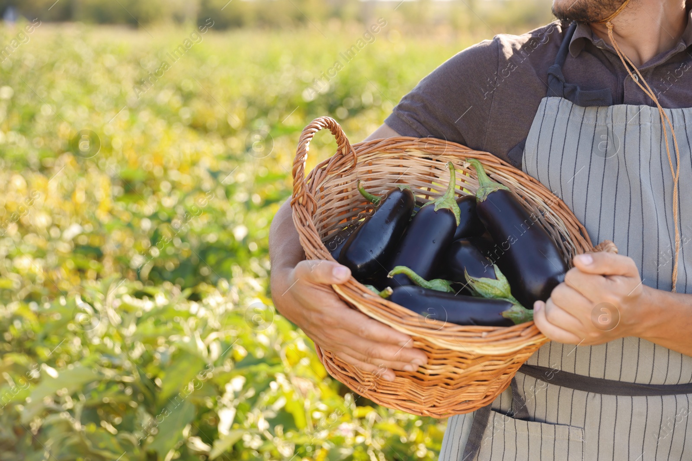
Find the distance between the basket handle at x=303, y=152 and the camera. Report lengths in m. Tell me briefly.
The basket handle at x=303, y=152 appears at a camera distance of 0.882 m.
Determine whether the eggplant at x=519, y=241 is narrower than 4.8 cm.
No.
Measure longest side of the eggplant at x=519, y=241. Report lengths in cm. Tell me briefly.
A ruler laid along the eggplant at x=519, y=241 would read about 18.4 cm.
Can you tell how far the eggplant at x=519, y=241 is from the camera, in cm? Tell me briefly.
Along the camera's viewing axis, the eggplant at x=519, y=241 is 88.9 cm out.
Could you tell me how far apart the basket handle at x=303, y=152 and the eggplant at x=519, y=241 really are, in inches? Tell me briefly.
The estimated distance from the eggplant at x=519, y=241 to the basket handle at x=303, y=152 is 10.7 in.
